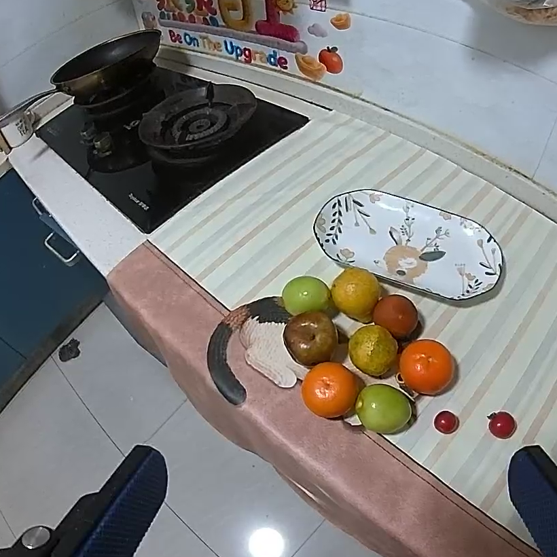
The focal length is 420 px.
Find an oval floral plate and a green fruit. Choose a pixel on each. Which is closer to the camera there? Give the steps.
Oval floral plate: pixel (421, 246), depth ~ 59.4 cm
Green fruit: pixel (384, 409), depth ~ 43.7 cm
Depths: 43.7 < 59.4
Closer: green fruit
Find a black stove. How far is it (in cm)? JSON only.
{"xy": [93, 136], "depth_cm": 73.4}
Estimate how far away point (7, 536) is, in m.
1.014
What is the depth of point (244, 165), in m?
0.704
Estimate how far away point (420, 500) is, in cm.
42.6
